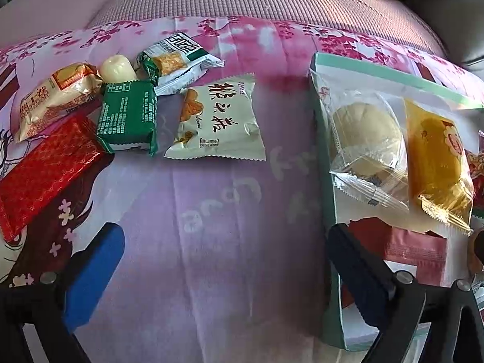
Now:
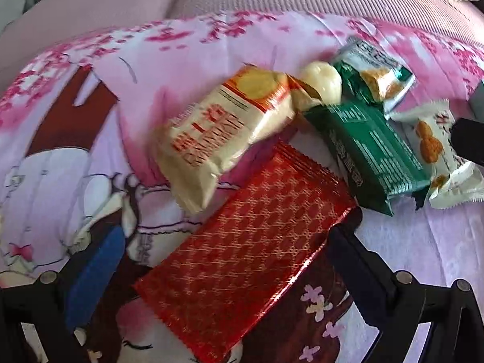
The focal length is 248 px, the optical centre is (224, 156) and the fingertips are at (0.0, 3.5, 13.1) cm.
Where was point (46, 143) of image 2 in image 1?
out of view
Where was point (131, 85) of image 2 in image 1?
[29, 78]
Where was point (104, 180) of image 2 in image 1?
out of view
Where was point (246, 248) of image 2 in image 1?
[37, 169]
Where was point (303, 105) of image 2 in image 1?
[94, 84]
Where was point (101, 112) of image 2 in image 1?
[8, 95]
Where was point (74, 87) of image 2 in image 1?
[1, 79]
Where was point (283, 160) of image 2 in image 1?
[73, 120]
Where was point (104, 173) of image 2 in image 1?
out of view
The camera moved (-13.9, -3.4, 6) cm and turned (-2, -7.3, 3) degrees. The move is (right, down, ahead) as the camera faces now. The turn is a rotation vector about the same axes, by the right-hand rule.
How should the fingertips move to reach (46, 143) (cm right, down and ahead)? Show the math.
In image 1: out of view, so can't triangulate
Depth: about 16.5 cm
Right of the camera: about -14.6 cm
Down from the camera: about -1.0 cm
Offset = (right, down, depth) - fingertips = (-14.6, -1.0, 16.5) - (0.0, 3.5, 13.1) = (-14.6, -4.5, 3.4) cm
Would the fingertips close on that exact spot? no
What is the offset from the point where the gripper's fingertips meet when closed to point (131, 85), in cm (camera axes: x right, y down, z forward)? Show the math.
In image 1: (29, 78)
Lens distortion: too large to triangulate
Depth: about 19.2 cm
Right of the camera: about -7.8 cm
Down from the camera: about -5.9 cm
Offset = (right, down, depth) - fingertips = (-7.8, -5.9, 19.2) - (0.0, 3.5, 13.1) = (-7.8, -9.4, 6.1) cm
Would the fingertips close on that exact spot? no
